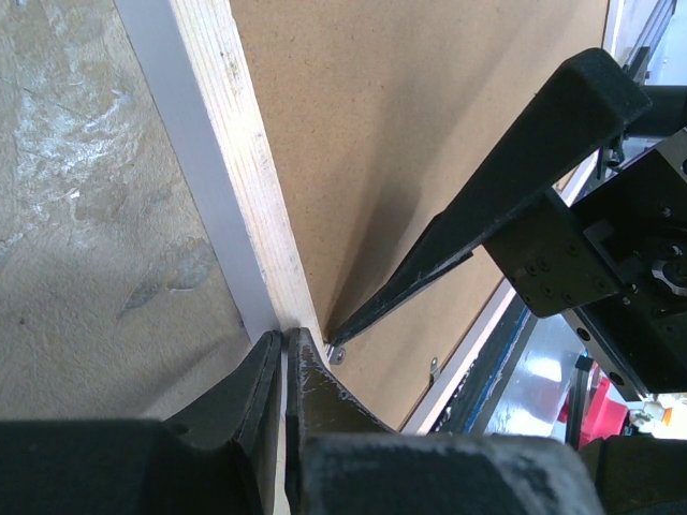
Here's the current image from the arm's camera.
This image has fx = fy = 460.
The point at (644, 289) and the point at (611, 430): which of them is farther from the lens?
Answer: point at (611, 430)
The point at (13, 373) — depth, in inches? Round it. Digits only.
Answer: 4
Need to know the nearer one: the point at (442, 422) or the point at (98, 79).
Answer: point at (98, 79)
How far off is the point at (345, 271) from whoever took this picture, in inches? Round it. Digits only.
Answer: 7
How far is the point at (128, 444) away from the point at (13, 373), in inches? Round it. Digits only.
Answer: 4
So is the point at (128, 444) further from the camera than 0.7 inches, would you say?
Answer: yes
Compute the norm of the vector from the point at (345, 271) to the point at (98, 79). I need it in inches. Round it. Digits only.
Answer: 4
